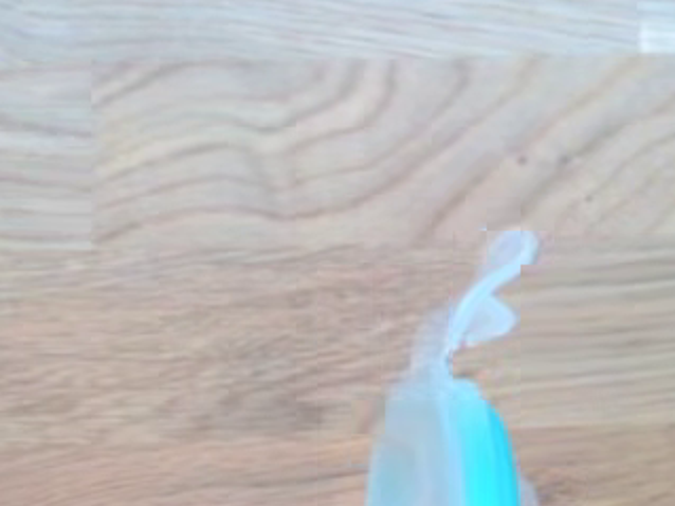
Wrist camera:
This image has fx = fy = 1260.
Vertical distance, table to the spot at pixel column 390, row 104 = 0.0 cm
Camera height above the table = 32.5 cm
